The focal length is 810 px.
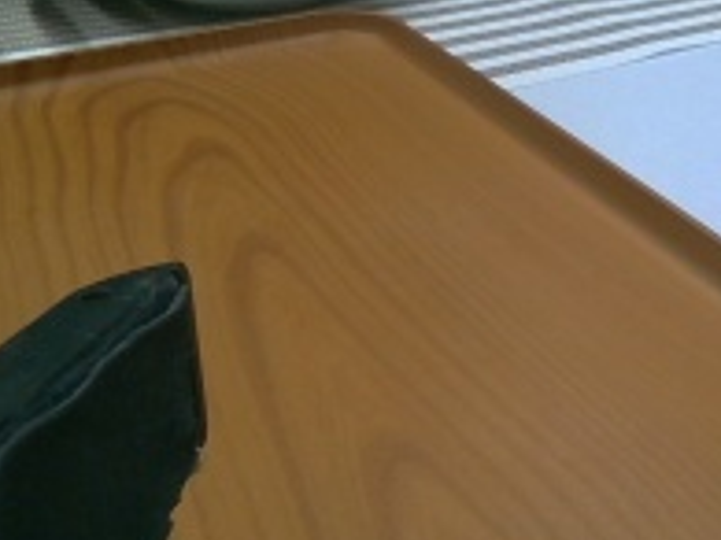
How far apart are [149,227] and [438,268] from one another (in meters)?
0.099

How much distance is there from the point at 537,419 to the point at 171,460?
0.429ft

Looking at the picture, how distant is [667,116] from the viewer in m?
0.341

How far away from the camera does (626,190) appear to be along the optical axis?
0.271m

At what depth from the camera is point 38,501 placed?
0.068m

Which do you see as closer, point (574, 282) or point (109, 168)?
point (574, 282)

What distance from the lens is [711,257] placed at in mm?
239

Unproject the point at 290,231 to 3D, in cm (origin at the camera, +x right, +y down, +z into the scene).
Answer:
(-2.2, -1.3, 27.6)

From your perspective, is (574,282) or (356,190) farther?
(356,190)

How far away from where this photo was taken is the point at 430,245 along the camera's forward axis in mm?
265

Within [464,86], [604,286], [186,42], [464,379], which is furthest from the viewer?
[186,42]

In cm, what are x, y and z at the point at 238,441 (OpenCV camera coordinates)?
(-2.8, 4.1, 20.4)

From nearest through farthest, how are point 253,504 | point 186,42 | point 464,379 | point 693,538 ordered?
point 693,538, point 253,504, point 464,379, point 186,42

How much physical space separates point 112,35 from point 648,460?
1.167 ft

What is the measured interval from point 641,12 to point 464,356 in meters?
0.316

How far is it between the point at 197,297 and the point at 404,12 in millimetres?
261

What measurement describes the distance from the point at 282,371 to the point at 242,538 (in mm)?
51

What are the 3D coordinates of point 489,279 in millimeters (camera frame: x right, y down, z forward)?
(41, 3, 248)

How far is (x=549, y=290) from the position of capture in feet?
0.792

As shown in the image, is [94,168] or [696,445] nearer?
[696,445]

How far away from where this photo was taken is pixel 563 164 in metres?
0.297

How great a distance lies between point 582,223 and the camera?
27.0cm

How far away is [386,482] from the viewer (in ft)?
0.622
